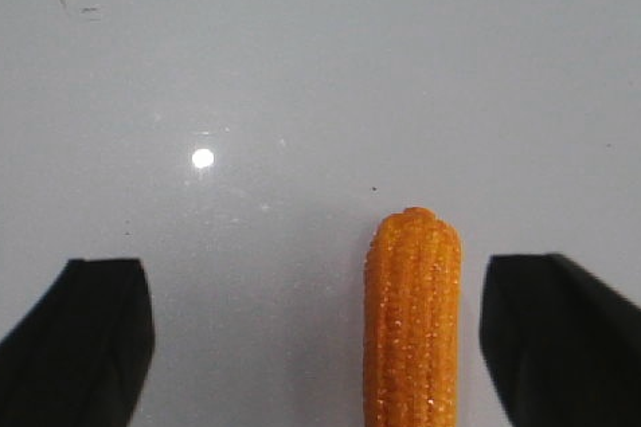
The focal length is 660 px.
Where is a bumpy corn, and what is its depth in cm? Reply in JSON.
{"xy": [414, 257], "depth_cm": 31.5}
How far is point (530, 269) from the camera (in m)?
0.104
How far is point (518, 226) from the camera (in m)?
0.371
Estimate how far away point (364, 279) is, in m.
0.324
